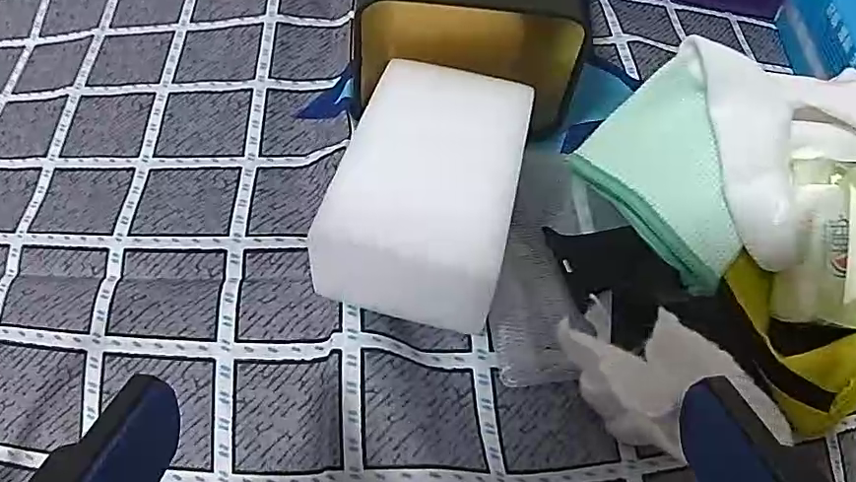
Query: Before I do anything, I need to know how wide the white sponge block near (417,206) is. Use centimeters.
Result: About 4.9 cm.
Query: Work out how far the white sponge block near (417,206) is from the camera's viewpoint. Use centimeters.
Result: About 15.9 cm.
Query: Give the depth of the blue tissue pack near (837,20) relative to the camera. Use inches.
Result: About 9.4 in.
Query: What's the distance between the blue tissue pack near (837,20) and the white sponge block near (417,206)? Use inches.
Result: About 9.4 in.
